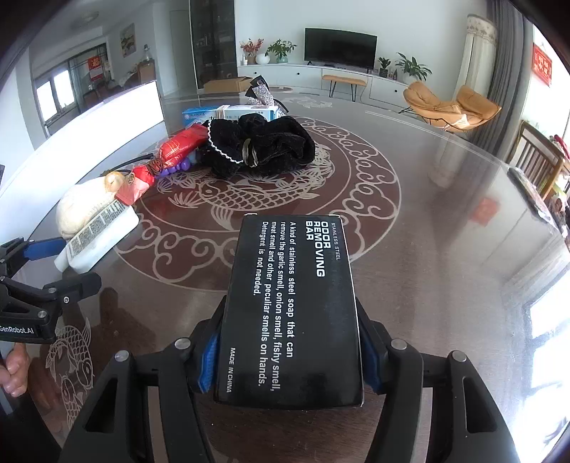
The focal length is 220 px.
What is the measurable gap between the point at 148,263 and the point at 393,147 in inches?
12.78

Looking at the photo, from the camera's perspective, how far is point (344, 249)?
109 mm

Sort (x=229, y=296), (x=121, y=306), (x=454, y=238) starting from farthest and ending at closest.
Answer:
(x=454, y=238) → (x=121, y=306) → (x=229, y=296)

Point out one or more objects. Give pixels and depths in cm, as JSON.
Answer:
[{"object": "glossy brown patterned table", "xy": [463, 221], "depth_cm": 17.6}]

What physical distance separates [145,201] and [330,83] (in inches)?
109.41

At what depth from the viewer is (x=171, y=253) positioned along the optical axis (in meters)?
0.148

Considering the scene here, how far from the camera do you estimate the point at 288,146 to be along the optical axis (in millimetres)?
177

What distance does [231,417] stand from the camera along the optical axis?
0.084 meters

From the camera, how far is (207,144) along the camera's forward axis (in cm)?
19.3

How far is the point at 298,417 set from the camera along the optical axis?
0.280ft

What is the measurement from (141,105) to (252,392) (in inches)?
19.14

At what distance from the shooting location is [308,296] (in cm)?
9.3

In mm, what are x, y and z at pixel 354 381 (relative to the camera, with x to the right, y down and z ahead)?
(25, 53, 69)

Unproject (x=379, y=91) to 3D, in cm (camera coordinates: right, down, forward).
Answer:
(106.6, -180.1, 195.8)

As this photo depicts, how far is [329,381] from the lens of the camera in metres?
0.070

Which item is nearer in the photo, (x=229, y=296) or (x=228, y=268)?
(x=229, y=296)

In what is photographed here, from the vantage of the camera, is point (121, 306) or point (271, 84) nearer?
point (121, 306)

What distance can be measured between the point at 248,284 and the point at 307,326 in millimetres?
32
